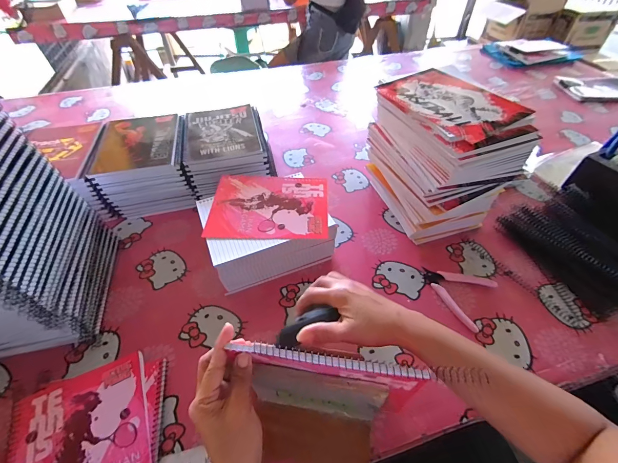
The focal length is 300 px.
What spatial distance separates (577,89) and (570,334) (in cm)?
95.9

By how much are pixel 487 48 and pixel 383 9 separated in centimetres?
92.6

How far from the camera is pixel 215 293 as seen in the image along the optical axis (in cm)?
50.3

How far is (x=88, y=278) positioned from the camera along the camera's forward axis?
0.460 meters

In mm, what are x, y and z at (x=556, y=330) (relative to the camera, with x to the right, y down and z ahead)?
(379, 151, 457)

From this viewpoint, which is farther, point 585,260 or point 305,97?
point 305,97

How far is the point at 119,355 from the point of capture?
434 millimetres

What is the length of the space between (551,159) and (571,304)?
1.440ft

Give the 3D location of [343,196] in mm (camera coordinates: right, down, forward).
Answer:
(76, -78, 659)

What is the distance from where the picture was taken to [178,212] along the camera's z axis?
628mm

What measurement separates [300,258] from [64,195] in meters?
0.368

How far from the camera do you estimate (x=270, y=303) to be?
0.493 m

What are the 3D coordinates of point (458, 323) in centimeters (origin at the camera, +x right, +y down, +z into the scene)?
(23.2, 14.4, 46.4)

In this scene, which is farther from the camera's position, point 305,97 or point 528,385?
point 305,97

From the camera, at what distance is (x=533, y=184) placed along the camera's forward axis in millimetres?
671

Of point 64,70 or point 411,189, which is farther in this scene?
point 64,70

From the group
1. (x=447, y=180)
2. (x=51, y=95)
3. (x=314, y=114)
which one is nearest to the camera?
(x=447, y=180)

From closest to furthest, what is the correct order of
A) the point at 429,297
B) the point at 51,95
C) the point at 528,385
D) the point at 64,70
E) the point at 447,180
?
the point at 528,385, the point at 447,180, the point at 429,297, the point at 51,95, the point at 64,70

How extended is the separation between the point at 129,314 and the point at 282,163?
456 millimetres

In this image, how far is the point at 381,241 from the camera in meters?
0.572

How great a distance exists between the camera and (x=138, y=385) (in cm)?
39.6

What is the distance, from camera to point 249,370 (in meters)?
0.294

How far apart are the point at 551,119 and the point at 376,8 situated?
4.750 ft
